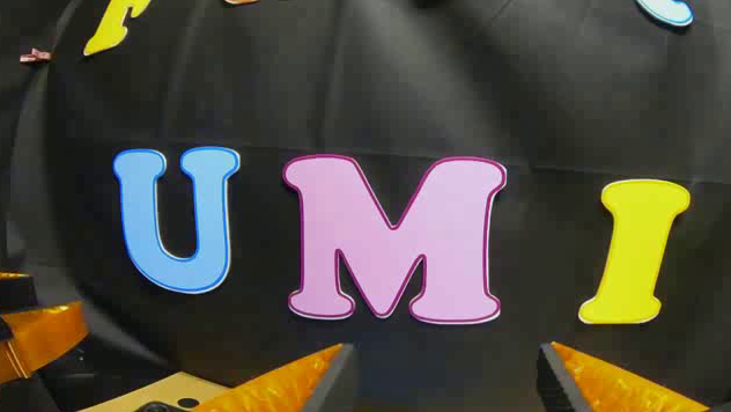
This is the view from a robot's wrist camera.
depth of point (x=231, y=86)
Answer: 60.9 cm
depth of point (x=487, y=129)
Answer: 53.6 cm
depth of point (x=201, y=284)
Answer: 64.4 cm
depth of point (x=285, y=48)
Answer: 59.2 cm
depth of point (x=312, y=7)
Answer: 58.6 cm
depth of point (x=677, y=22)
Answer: 45.7 cm
